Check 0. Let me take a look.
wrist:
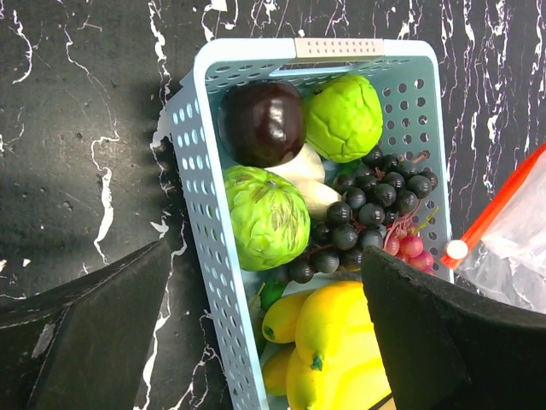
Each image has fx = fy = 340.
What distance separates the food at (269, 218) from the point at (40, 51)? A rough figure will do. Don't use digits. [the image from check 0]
Seven inches.
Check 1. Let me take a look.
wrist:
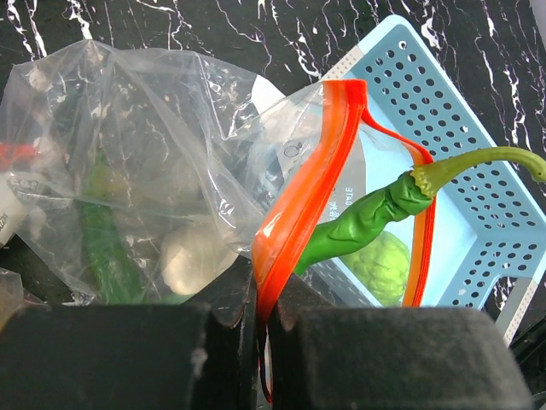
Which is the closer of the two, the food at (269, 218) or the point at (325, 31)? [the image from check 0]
The food at (269, 218).
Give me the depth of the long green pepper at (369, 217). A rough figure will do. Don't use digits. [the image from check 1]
Five inches.
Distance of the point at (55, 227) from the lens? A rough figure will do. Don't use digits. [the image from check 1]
Ten inches.
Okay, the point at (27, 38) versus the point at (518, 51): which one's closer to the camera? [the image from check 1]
The point at (27, 38).
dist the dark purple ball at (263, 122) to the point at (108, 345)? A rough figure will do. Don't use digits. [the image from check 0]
Six inches.
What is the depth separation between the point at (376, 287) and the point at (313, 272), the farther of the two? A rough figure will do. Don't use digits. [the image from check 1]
Two inches.
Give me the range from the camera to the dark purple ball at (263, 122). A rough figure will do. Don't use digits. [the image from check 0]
Nine inches.
